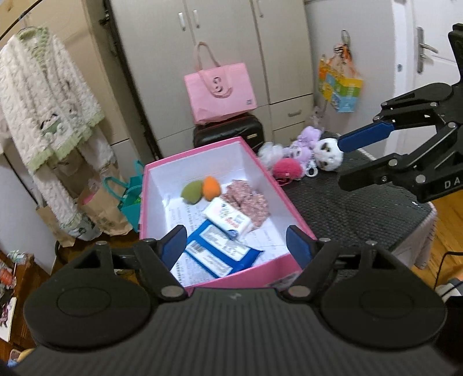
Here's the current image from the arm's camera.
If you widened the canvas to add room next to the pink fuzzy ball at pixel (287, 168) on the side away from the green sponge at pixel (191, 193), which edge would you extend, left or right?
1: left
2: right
2

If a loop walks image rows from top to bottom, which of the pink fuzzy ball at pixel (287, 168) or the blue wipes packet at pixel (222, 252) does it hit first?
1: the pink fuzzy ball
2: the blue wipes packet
1

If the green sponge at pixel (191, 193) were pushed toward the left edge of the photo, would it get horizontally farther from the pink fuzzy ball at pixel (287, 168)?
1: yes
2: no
1

